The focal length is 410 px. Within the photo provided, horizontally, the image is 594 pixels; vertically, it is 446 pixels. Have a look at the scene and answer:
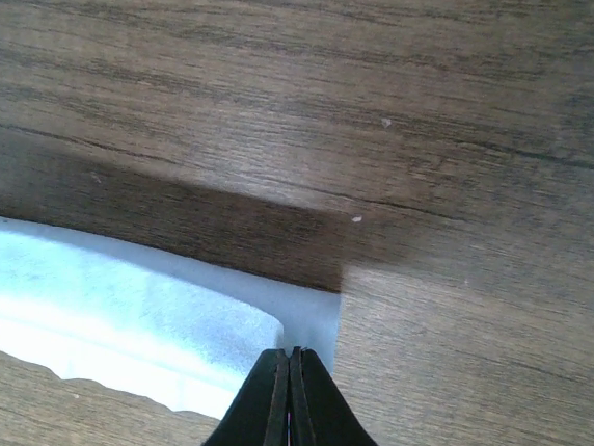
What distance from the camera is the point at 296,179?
11.6cm

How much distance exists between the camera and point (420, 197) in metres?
0.111

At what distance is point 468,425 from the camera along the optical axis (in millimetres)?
135

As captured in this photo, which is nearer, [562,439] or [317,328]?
[317,328]

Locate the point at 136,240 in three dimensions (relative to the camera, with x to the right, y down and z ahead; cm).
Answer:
(-5.4, 0.6, 13.4)

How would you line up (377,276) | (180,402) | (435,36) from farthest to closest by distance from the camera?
1. (180,402)
2. (377,276)
3. (435,36)

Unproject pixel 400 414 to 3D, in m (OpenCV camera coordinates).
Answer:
(0.035, 0.066, 0.139)

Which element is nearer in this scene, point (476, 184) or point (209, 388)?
point (476, 184)

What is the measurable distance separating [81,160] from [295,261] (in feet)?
0.248

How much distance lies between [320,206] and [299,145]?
1.8 cm

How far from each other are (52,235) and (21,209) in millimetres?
23

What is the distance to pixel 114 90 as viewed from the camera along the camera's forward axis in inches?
4.57

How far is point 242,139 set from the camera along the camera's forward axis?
115mm

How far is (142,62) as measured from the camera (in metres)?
0.112

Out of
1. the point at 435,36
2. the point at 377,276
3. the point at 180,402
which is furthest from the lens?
the point at 180,402

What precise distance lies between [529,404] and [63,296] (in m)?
0.146

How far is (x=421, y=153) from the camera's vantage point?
0.107 metres

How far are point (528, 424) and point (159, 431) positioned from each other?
139 mm

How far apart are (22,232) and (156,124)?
0.059 meters

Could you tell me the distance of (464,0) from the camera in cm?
9.3

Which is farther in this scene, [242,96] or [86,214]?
[86,214]

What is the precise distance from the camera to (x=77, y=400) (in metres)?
0.170

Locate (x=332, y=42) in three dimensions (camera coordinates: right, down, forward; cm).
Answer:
(0.9, -4.5, 10.1)
